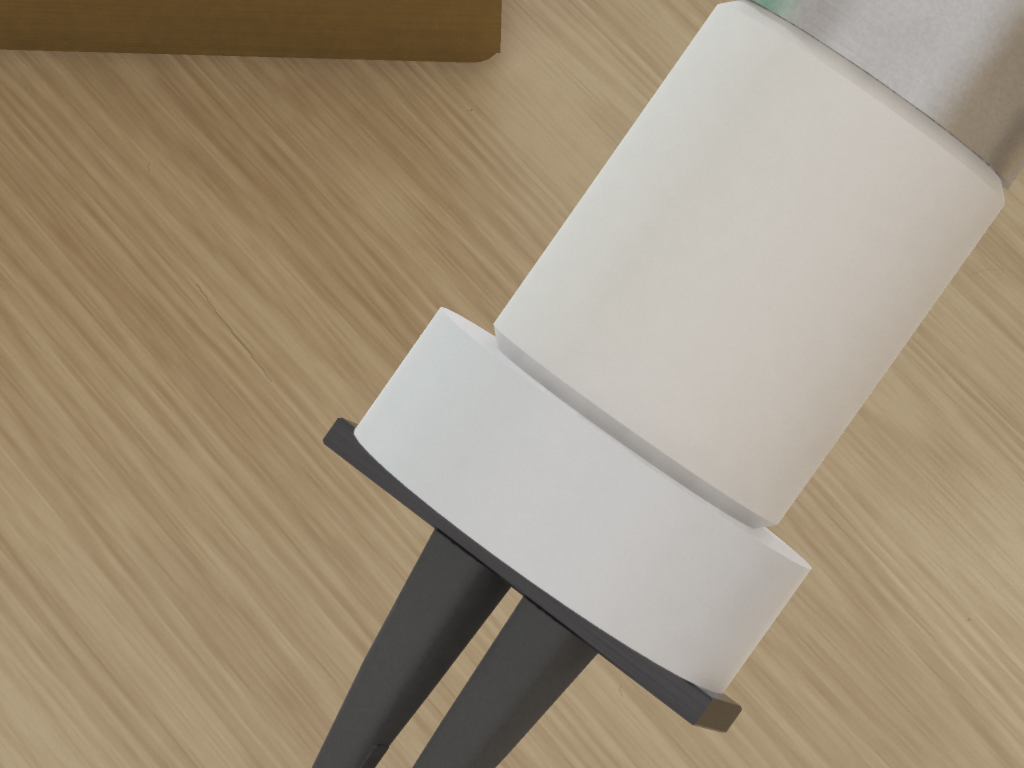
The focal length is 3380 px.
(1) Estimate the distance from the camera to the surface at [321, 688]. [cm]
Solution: 99.9 cm
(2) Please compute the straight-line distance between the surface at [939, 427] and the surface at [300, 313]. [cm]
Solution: 20.5 cm
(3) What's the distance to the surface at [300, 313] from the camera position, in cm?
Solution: 107.2 cm
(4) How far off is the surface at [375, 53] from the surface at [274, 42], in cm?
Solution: 3.4 cm
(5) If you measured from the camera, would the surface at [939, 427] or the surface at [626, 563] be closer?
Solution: the surface at [626, 563]
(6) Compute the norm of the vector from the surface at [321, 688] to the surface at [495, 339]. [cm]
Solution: 38.0 cm
